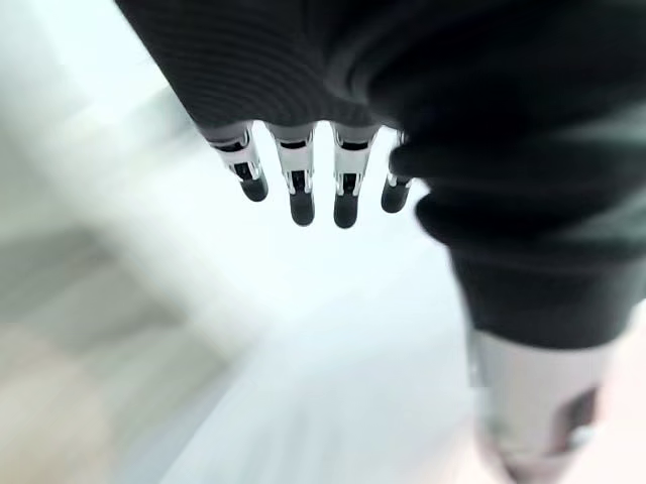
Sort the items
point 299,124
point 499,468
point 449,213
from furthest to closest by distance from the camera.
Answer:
1. point 499,468
2. point 299,124
3. point 449,213

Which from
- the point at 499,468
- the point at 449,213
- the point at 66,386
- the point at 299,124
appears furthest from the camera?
the point at 66,386

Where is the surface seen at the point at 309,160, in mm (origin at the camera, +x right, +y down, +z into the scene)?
(-9, -44, 139)

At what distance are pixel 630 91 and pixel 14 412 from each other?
25.9 centimetres

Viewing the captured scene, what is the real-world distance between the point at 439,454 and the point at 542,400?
14.1 cm

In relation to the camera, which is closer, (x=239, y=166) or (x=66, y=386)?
(x=239, y=166)

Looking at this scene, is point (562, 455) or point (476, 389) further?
point (476, 389)

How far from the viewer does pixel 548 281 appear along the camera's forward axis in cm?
6.3

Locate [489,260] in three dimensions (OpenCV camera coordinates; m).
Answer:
(0.032, 0.000, 0.063)

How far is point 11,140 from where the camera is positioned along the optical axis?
0.22 meters

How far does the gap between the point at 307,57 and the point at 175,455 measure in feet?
0.78

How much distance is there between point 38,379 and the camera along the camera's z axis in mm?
183

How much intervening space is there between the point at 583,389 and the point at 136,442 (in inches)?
9.28

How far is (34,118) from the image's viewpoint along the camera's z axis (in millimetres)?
232

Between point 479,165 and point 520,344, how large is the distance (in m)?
0.05

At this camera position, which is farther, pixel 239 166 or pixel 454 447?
pixel 454 447

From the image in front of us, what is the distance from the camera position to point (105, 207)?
0.25 metres

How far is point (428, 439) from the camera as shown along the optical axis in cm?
20.5

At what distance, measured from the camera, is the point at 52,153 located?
236mm

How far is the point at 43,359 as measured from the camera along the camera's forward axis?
0.625 feet

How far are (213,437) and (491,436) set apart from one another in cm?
19.6

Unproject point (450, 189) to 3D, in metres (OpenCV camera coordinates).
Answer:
(0.023, -0.014, 0.061)

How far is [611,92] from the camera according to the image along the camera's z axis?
0.142 feet
